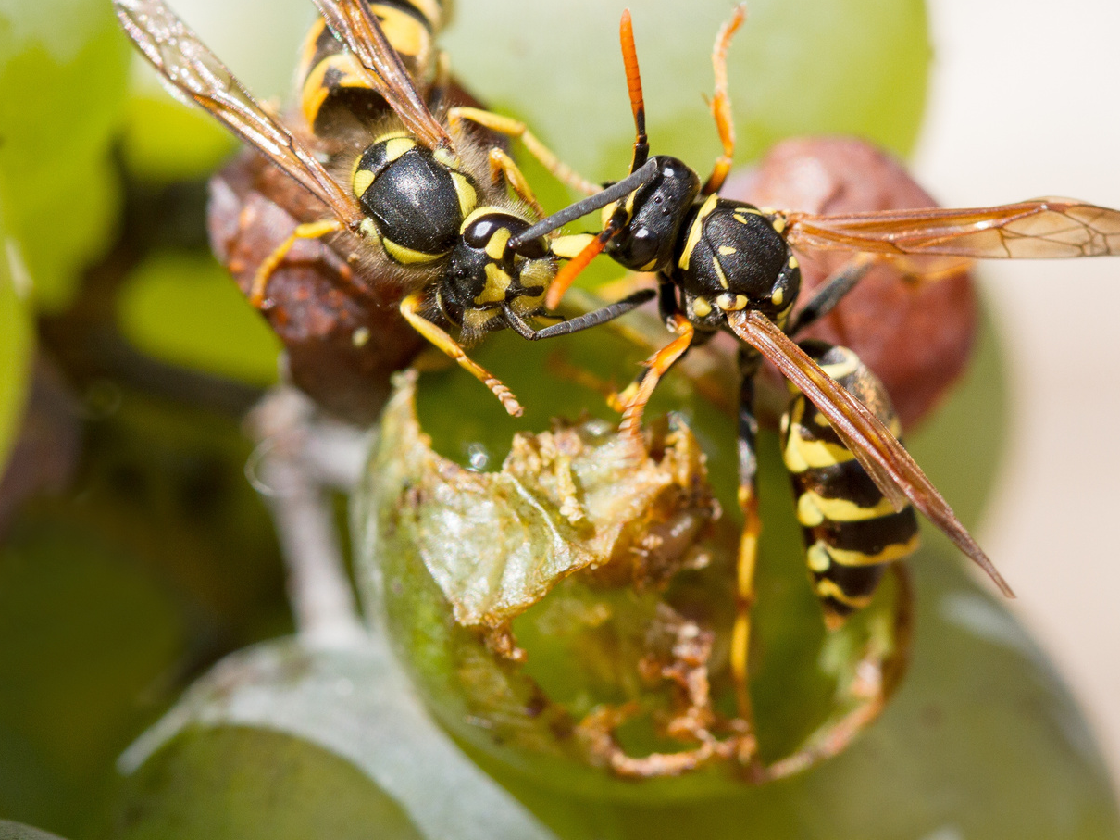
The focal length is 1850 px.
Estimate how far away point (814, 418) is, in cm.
5.0
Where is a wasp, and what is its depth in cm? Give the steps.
Position in the image: (763, 316)
Edges: (622, 18), (1002, 591)
Apparent size = √((1002 − 622)² + (591 − 18)²) = 688 px
Physical size ≈ 1.9 cm
Depth = focal length × physical size ÷ apparent size = 1850 × 1.9 ÷ 688 = 5.1 cm
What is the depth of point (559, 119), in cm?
5.5
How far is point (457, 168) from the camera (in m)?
0.05
